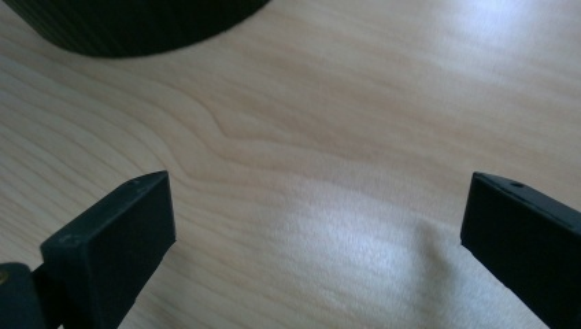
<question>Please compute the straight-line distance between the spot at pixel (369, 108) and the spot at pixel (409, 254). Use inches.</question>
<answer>2.7 inches</answer>
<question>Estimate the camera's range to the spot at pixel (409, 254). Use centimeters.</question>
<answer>11.4 centimeters</answer>
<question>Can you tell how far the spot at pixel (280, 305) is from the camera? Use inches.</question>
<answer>4.3 inches</answer>
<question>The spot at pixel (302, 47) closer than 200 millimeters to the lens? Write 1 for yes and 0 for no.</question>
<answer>1</answer>
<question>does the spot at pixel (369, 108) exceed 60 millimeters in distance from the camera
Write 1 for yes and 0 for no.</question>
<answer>1</answer>
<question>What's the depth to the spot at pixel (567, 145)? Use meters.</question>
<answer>0.128 meters</answer>
